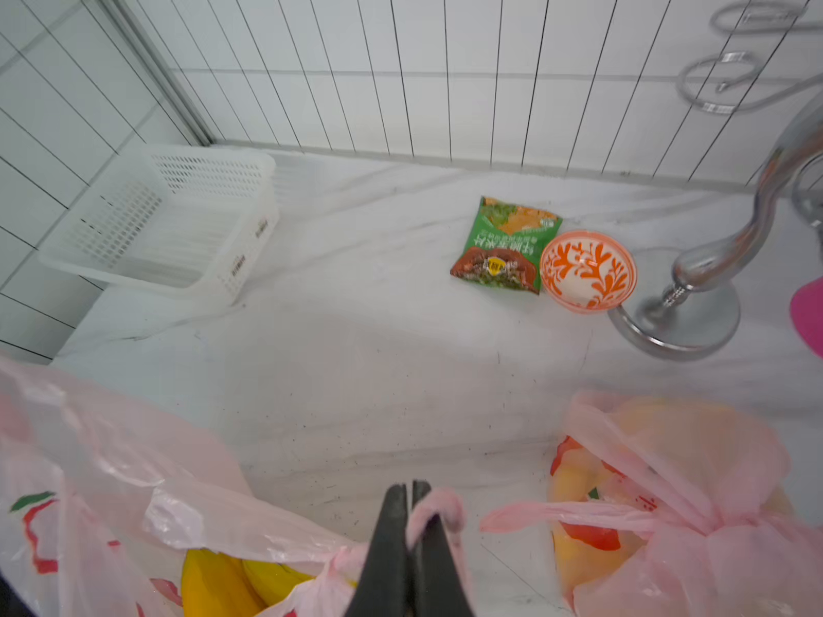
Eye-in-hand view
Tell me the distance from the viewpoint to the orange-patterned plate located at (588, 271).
47.9 centimeters
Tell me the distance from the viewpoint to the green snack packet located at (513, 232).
52.0 centimeters
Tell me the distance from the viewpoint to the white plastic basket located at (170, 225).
68.6 centimeters
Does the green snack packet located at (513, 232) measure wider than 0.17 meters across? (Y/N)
N
